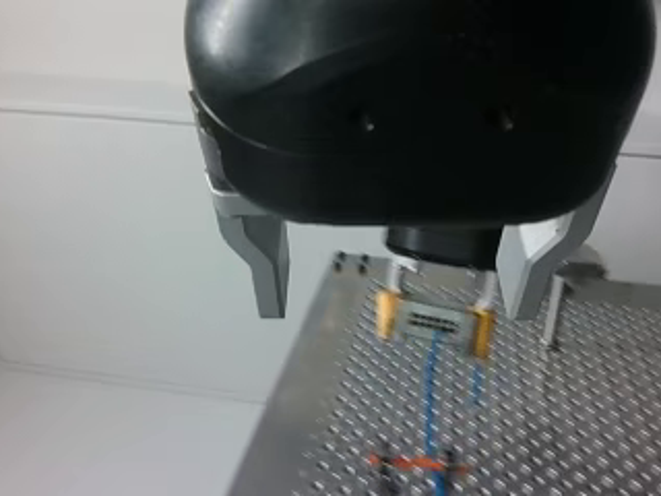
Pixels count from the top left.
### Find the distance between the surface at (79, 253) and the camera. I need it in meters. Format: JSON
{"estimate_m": 1.487}

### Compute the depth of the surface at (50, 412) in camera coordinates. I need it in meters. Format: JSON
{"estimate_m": 1.571}

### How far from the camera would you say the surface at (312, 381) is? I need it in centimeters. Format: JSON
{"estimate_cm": 57.2}

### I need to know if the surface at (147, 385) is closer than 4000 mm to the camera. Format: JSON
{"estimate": true}

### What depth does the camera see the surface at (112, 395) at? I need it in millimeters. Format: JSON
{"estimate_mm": 1629}

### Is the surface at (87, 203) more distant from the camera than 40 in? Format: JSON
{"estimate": true}

